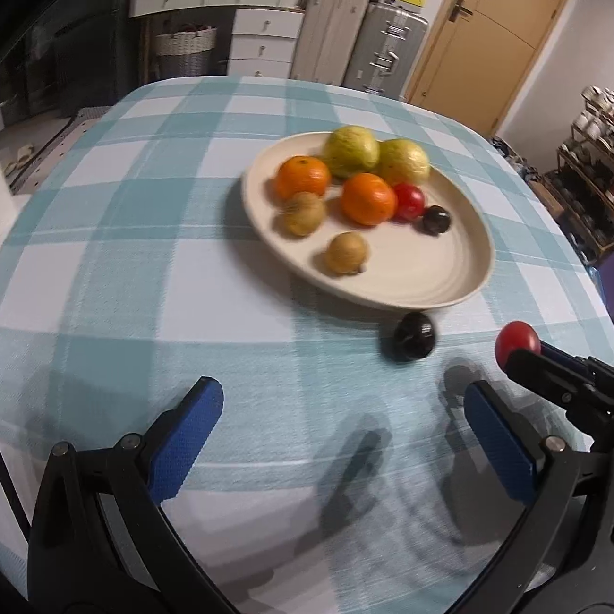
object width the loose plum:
1.0 inches
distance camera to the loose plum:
6.0 inches
